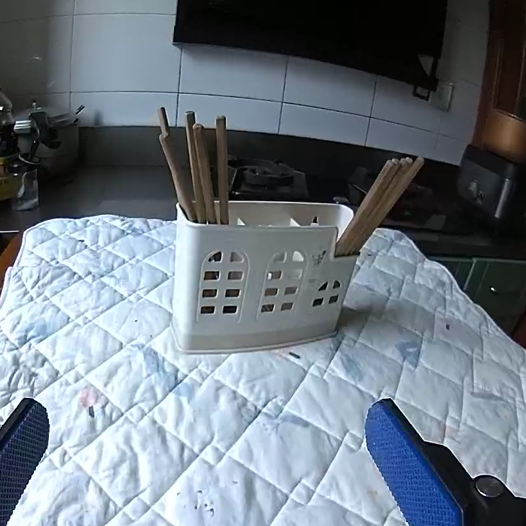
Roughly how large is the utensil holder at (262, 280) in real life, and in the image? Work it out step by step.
Actual size ≈ 15.7 cm
Edge pixels: (262, 349), (266, 202)
Apparent size = √((266 - 262)² + (349 - 202)²) = 147 px
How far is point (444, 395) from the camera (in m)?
0.370
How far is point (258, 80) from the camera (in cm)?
109.8
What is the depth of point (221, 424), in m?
0.328
